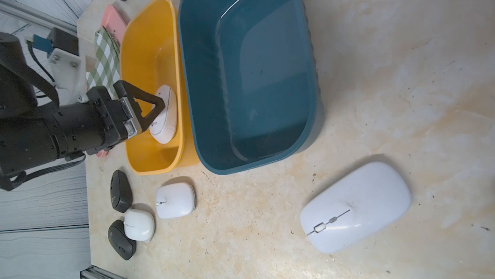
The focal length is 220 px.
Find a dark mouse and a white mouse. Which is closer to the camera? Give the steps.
Dark mouse: at (119, 184), depth ≈ 48.8 cm
White mouse: at (366, 200), depth ≈ 21.1 cm
Depths: 21.1 < 48.8
Closer to the camera: white mouse
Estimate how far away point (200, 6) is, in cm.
29.5
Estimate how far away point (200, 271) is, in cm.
37.8
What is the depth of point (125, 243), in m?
0.487
